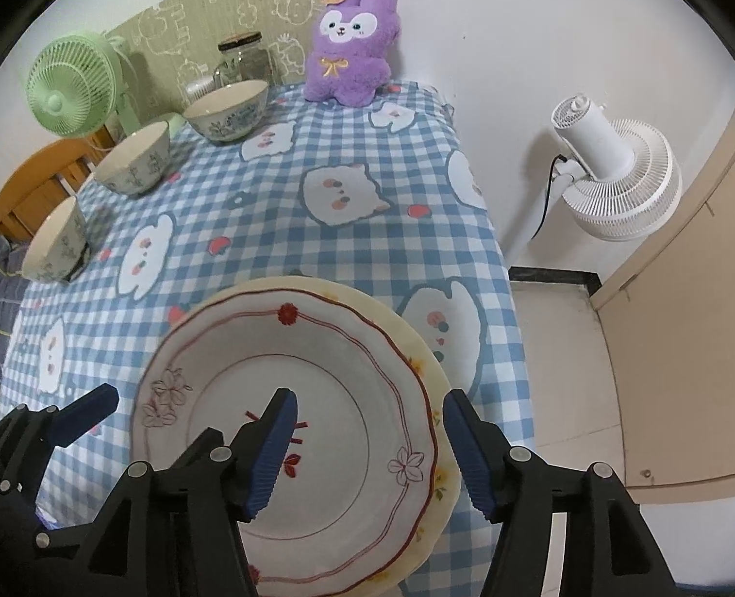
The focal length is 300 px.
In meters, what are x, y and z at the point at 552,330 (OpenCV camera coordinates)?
(0.716, 0.112, 0.997)

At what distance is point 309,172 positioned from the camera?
30.9cm

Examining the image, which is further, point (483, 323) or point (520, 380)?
point (483, 323)

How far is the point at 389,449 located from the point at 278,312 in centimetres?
9.9

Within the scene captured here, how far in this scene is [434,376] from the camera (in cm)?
15.3

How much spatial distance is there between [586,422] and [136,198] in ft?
4.538

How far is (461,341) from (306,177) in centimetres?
23.2

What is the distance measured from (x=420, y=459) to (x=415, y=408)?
2.7 centimetres

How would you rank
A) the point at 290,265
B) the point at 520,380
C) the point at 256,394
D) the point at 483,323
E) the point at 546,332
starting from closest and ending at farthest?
the point at 256,394 < the point at 520,380 < the point at 483,323 < the point at 290,265 < the point at 546,332

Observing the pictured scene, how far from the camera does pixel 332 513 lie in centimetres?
13.2

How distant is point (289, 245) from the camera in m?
0.255

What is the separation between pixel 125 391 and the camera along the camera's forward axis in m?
0.189

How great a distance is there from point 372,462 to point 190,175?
39.2cm

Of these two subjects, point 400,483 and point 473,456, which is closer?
point 473,456

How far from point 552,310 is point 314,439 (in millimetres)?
1170

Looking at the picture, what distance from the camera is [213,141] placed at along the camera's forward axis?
1.198ft

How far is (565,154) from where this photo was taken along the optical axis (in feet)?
1.404

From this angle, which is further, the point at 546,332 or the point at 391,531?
the point at 546,332

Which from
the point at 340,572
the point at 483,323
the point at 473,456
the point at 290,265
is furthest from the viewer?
the point at 290,265

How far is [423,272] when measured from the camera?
9.46 inches

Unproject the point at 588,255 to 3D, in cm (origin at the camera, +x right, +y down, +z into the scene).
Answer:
(84.9, -18.2, 91.5)

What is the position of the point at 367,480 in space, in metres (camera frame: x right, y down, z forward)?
(0.000, 0.098, 0.140)

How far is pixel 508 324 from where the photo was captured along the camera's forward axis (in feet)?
0.712
